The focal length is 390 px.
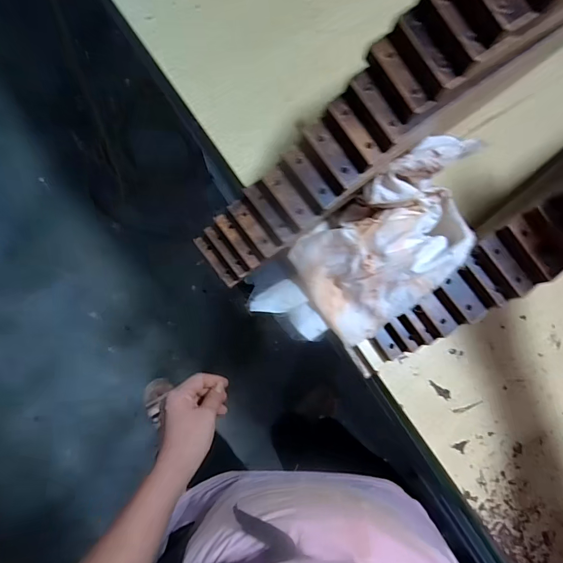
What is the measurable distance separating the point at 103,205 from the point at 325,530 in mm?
1195

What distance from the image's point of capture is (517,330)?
43.4 cm

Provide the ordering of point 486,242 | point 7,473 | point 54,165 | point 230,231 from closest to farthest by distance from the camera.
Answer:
point 486,242 → point 230,231 → point 7,473 → point 54,165

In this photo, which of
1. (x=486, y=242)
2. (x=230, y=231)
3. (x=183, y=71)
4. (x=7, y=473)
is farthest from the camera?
(x=7, y=473)

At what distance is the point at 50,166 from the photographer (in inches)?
55.10

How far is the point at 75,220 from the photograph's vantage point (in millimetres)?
1256

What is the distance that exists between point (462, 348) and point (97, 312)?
1.142 meters

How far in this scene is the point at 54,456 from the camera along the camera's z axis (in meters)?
1.161

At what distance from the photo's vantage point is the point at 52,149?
1390mm

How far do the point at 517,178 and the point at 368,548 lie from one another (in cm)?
43.3

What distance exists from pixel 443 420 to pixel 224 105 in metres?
0.428

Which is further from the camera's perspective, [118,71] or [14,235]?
[14,235]

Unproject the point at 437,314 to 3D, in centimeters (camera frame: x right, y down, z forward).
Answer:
(15.1, 3.2, 36.4)

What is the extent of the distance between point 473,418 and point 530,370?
0.295 ft

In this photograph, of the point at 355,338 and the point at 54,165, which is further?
the point at 54,165

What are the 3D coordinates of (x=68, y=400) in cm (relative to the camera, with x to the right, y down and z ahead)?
(-65.0, 36.9, 119.8)

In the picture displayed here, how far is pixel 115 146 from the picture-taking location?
1.226 metres

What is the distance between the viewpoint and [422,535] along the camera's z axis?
14.98 inches

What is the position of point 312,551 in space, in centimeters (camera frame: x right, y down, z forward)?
(2.5, 21.7, 30.1)

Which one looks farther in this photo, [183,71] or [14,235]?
[14,235]

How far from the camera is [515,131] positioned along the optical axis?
18.54 inches

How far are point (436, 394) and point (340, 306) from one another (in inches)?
5.93

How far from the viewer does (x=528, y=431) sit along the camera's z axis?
1.383 feet
